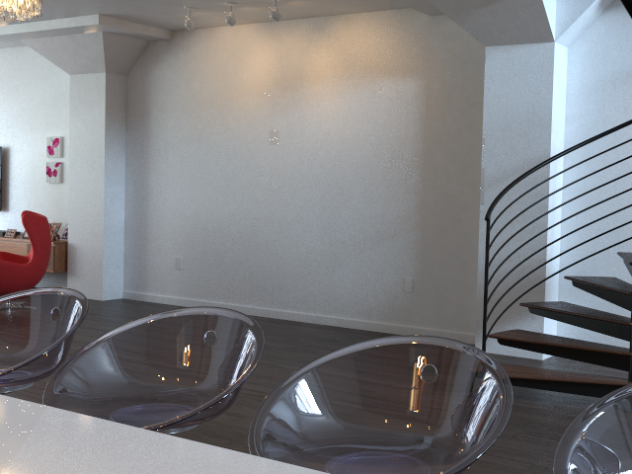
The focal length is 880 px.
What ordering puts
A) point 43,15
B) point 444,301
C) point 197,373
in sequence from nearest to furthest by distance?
point 197,373 < point 444,301 < point 43,15

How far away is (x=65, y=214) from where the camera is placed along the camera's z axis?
10.8 m

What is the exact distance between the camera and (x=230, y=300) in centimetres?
929

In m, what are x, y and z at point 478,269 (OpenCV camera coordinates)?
(1.36, 0.27, 7.26)

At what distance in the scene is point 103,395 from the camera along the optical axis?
222cm

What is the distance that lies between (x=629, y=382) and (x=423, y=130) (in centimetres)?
330

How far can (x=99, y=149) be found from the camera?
995 centimetres

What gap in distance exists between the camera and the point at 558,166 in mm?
7017

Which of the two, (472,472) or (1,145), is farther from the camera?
(1,145)

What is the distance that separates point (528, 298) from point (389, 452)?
541cm

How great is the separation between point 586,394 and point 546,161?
1.70m

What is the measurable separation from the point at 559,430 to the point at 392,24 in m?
4.42

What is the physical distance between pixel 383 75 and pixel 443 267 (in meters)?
1.87

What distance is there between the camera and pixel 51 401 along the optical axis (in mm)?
2067

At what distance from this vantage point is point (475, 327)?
25.0 feet

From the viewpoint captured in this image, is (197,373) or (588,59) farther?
(588,59)

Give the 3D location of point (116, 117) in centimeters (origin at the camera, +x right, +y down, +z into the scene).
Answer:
(-224, -135, 1001)

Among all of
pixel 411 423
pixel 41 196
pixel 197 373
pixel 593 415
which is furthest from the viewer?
pixel 41 196

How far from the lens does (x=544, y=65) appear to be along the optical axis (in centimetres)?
687

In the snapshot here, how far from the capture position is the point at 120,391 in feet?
7.40

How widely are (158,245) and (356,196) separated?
270 centimetres

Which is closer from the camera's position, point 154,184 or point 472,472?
point 472,472

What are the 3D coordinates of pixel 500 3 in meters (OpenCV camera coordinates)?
(1.44, -1.83, 6.76)
